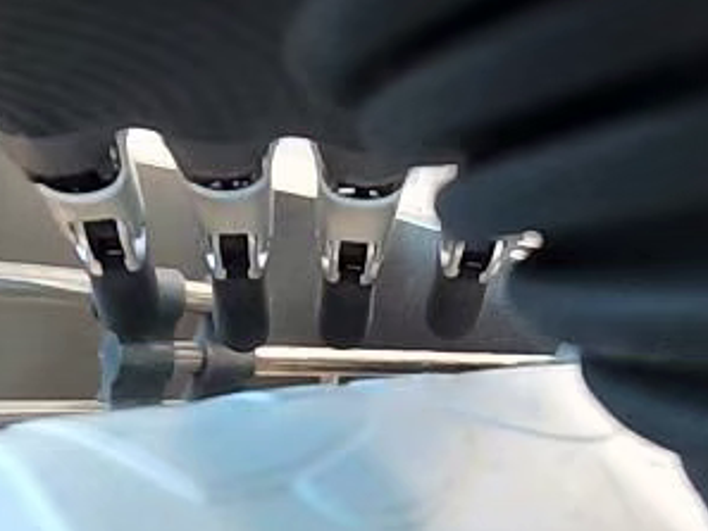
> i need the depth for the spot at (237, 184)
Maybe 12.9 cm.
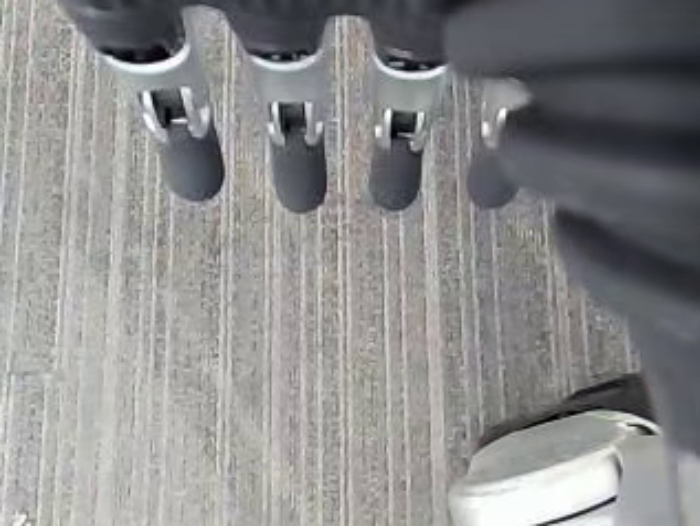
> i need the depth for the spot at (43, 434)
Maybe 66.9 cm.
